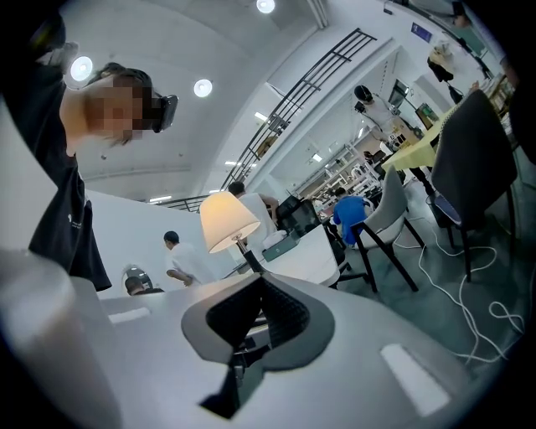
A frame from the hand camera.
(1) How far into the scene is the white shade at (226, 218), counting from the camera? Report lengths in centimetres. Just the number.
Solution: 36.6
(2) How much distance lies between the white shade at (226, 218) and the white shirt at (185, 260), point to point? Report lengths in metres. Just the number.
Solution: 1.108
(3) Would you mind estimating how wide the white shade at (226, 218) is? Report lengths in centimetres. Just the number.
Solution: 15.3
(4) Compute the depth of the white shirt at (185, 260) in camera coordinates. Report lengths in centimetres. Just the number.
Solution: 109.9
